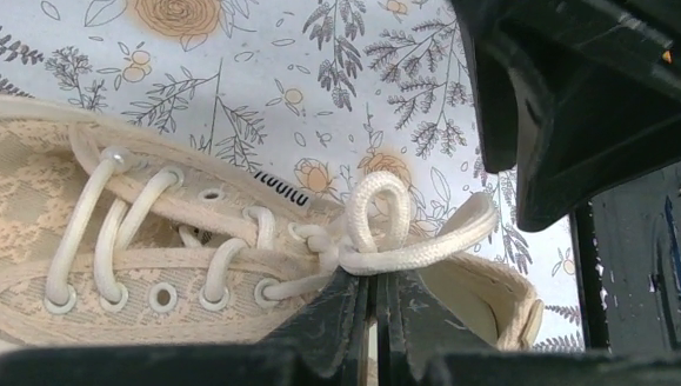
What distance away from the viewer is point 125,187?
172 millimetres

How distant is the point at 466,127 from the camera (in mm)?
294

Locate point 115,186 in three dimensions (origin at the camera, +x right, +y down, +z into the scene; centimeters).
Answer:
(-7.3, -0.2, 17.2)

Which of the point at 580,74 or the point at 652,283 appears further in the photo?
the point at 652,283

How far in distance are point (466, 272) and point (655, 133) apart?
75 mm

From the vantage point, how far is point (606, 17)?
0.10 metres

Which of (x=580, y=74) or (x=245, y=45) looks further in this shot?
(x=245, y=45)

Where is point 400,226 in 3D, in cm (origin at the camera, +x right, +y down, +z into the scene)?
(1.4, 0.8, 11.5)

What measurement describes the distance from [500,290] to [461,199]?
10.9 cm

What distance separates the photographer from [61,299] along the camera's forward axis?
0.16 m

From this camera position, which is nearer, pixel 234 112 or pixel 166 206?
pixel 166 206

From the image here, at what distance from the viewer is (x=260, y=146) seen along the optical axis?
0.839ft

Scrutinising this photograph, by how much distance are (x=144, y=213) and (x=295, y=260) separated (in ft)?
0.17

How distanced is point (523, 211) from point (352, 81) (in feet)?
0.48

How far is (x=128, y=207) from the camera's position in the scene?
17.1 cm

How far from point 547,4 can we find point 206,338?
0.12 m

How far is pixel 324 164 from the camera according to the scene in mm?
260

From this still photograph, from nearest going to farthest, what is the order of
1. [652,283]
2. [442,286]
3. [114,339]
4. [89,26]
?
[114,339] → [442,286] → [89,26] → [652,283]

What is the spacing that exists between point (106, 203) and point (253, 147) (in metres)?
0.09

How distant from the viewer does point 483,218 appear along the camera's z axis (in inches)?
4.71

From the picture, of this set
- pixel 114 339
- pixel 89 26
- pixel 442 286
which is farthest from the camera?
pixel 89 26

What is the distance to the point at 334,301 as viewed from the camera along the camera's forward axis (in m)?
0.10

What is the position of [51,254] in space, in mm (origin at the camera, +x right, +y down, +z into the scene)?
(-99, 21, 182)
